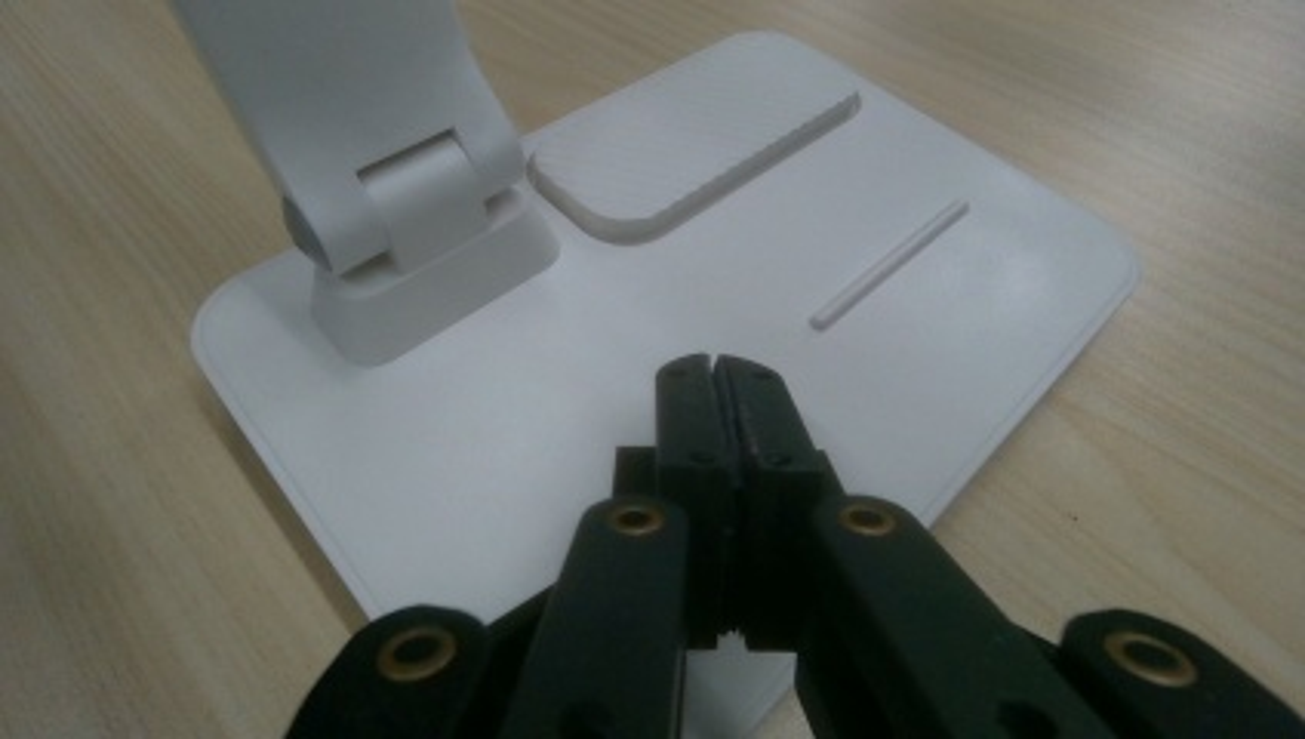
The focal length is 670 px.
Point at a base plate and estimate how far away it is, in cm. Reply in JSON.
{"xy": [438, 454], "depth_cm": 11.3}
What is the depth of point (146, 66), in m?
0.20
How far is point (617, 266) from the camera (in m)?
0.14
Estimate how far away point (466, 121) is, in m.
0.11
